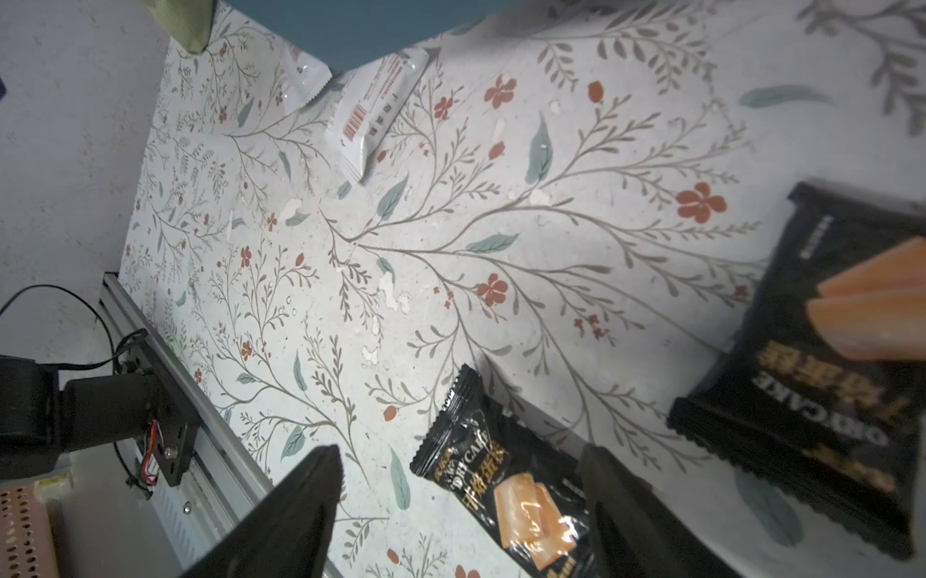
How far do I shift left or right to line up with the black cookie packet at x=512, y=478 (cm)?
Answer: It's 2.1 centimeters right.
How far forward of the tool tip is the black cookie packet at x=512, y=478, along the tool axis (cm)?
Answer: Close to 2.1 centimeters.
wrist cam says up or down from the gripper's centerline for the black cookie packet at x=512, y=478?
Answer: Shift down.
